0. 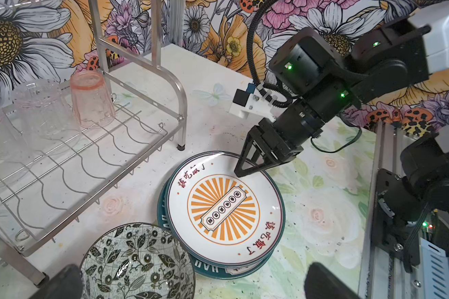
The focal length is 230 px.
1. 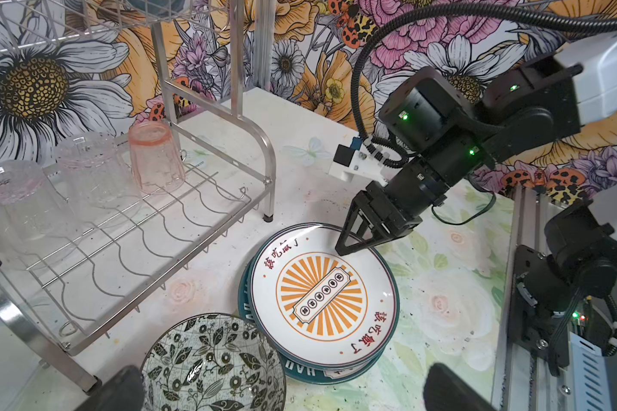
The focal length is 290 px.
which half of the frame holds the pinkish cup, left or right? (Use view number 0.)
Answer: left
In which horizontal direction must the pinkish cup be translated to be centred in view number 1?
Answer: right
